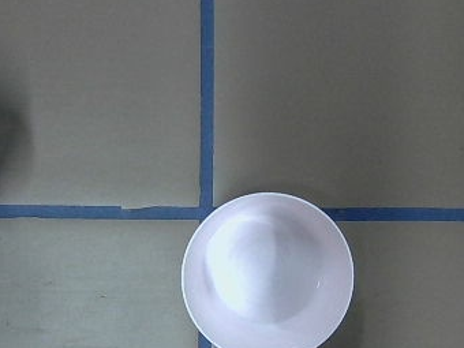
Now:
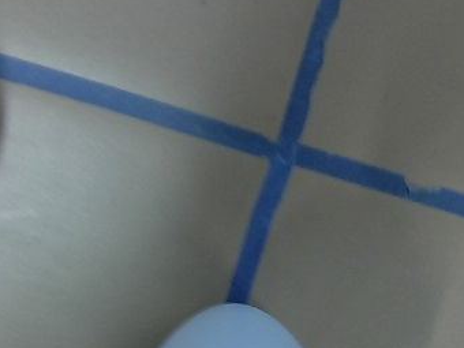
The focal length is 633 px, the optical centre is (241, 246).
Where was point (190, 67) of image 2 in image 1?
[462, 183]
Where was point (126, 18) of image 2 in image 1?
[421, 167]
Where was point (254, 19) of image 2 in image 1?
out of view
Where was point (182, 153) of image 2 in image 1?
out of view
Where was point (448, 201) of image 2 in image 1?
out of view
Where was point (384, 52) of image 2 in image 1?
out of view
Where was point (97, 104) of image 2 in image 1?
[414, 218]
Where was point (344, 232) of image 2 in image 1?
out of view
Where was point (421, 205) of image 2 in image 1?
out of view
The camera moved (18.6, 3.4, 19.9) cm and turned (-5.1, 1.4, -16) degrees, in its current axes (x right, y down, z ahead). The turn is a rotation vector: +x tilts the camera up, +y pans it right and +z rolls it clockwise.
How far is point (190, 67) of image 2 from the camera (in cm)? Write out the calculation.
Match in image 1: (462, 183)
Lens distortion: small
Without the rotation = (462, 183) rotated by (5.1, -1.4, 16) degrees = (463, 189)
Disparity in x = 463 − 190 = 273 px
Pixels from centre = 463 − 241 = 222 px
Depth = (focal length × move right − pixels from centre × move ahead) ÷ disparity = (633 × 18.6 − 222 × 19.9) ÷ 273 = (11773.8 − 4417.8) ÷ 273 = 7356 ÷ 273 = 26.9 cm
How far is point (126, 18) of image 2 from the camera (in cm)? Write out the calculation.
Match in image 1: (421, 167)
Lens distortion: small
Without the rotation = (421, 167) rotated by (5.1, -1.4, 16) degrees = (429, 162)
Disparity in x = 429 − 126 = 303 px
Pixels from centre = 429 − 241 = 188 px
Depth = (focal length × move right − pixels from centre × move ahead) ÷ disparity = (633 × 18.6 − 188 × 19.9) ÷ 303 = (11773.8 − 3741.2) ÷ 303 = 8032.6 ÷ 303 = 26.5 cm
